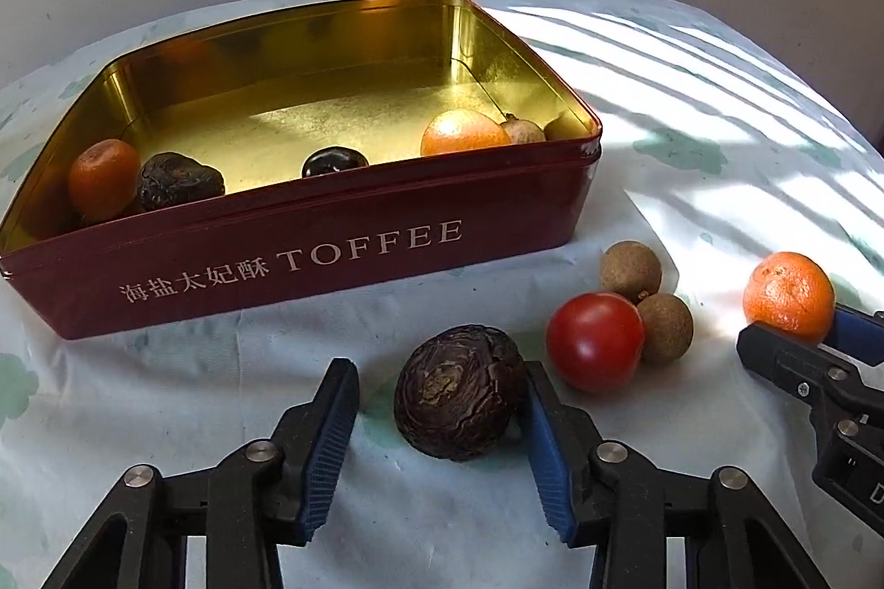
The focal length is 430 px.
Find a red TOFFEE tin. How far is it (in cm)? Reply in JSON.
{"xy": [309, 269], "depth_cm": 13.6}
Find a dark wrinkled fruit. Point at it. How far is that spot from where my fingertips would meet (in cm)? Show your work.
Where the fingertips would meet: at (434, 369), depth ≈ 13.1 cm
Dark wrinkled fruit: at (459, 391), depth ≈ 10.1 cm
Ahead = object depth − fingertip depth = 10.1 − 13.1 = -3.0 cm
Right of the fingertips ≈ 0.6 cm
Down from the fingertips ≈ -0.2 cm
Distance = √(ahead² + right² + down²) = √((-3.0)² + 0.6² + (-0.2)²) = 3.1 cm
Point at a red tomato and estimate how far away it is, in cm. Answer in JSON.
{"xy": [596, 341], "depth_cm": 11.1}
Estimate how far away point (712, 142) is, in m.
0.229
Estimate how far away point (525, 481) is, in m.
0.108
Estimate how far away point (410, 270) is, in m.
0.151
